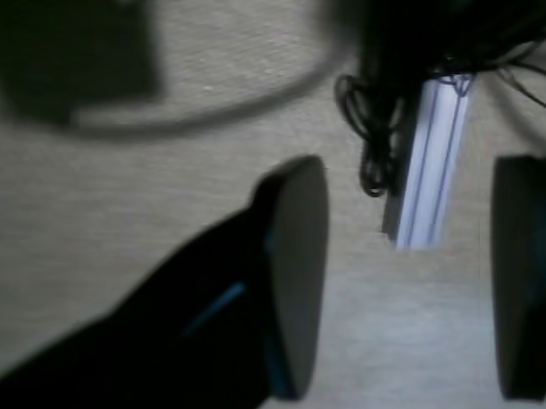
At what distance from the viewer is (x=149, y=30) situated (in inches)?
23.32

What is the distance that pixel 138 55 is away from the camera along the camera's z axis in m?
0.602

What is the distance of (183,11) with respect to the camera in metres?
0.585

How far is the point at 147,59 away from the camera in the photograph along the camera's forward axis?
1.979 ft

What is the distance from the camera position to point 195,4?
58.2 cm
